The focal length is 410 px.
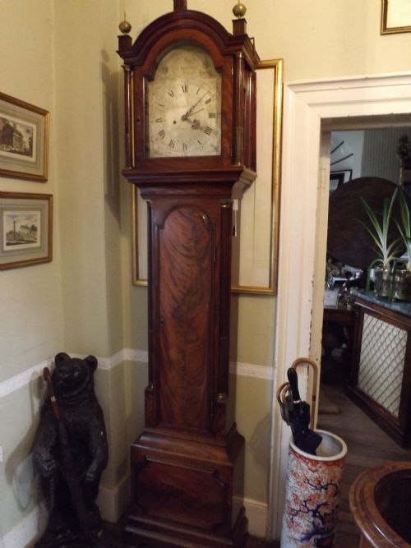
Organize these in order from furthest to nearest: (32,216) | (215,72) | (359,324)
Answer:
(359,324), (32,216), (215,72)

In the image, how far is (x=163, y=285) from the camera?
148 centimetres

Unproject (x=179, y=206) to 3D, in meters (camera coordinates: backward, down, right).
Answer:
(-1.43, -0.23, -0.09)

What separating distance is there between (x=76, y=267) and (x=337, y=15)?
1.37m

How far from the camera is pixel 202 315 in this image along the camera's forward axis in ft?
4.78

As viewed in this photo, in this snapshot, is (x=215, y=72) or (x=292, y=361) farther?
(x=292, y=361)

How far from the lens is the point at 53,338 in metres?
1.75

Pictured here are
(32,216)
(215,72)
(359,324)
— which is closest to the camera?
(215,72)

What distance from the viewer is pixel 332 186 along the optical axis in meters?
4.39

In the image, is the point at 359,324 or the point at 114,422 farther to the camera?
the point at 359,324

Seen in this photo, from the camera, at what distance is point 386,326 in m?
2.67

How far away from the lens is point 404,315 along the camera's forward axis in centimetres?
247

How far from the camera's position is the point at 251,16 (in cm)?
151

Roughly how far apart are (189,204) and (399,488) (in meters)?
1.05

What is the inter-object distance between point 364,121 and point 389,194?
1880 millimetres

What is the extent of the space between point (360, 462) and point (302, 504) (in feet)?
3.72

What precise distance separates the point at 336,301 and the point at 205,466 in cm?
210

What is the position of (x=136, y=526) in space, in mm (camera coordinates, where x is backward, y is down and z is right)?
(-1596, 984, -271)

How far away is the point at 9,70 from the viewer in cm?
143

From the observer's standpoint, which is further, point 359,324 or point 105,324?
point 359,324

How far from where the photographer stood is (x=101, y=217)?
168 centimetres

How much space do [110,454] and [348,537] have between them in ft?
3.67

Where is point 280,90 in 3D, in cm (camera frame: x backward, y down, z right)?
(-150, -67, 28)
